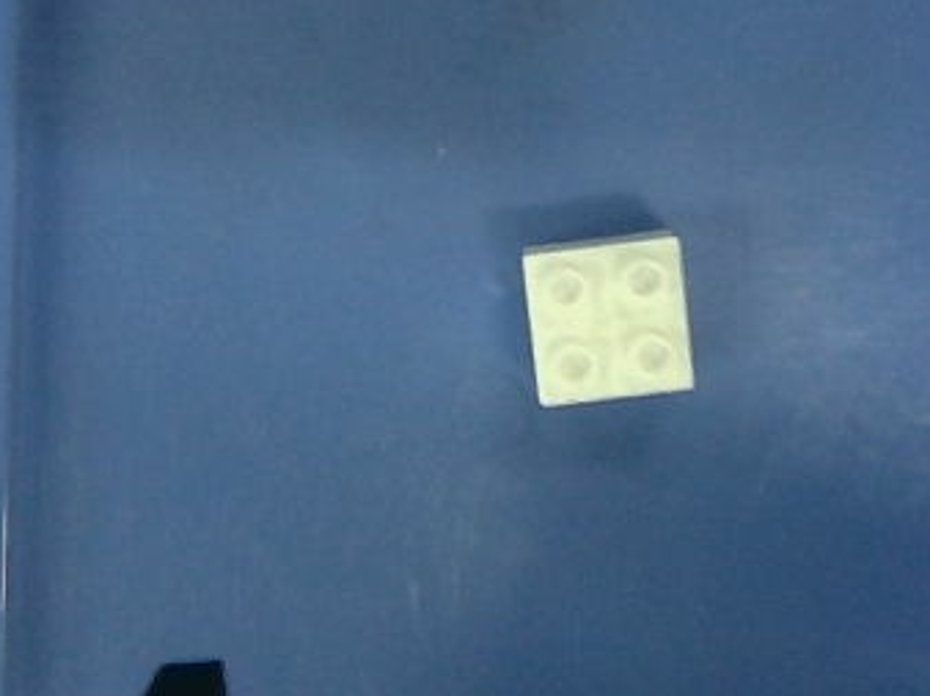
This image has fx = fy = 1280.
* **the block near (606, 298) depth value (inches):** 10.2
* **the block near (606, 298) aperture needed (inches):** 1.2
